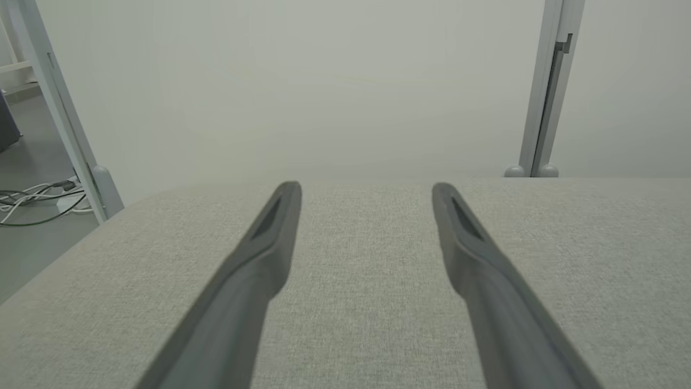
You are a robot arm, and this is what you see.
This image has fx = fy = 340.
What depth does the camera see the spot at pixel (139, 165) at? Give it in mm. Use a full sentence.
The spot at pixel (139, 165) has a depth from the camera of 839 mm.
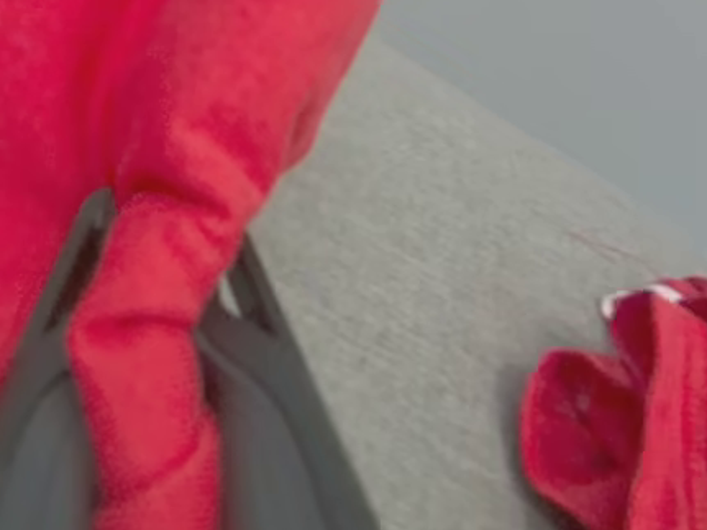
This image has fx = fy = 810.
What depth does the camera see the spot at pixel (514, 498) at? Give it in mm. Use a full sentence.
The spot at pixel (514, 498) has a depth from the camera of 192 mm.
